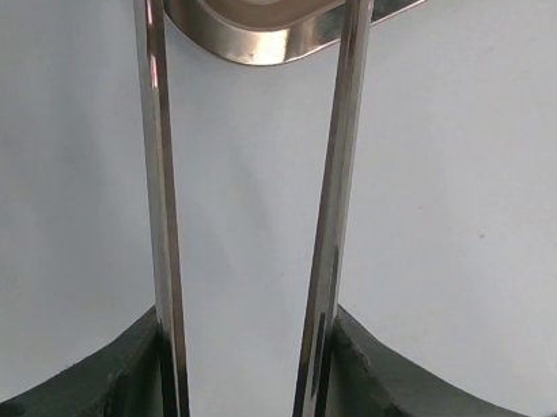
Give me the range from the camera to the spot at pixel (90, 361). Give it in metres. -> 0.097
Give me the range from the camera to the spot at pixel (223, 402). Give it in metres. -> 0.211
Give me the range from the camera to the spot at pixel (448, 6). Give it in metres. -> 0.184
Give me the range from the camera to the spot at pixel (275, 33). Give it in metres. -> 0.172
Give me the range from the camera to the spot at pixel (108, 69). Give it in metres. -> 0.176
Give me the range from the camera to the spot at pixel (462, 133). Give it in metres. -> 0.196
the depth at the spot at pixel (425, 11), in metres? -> 0.184
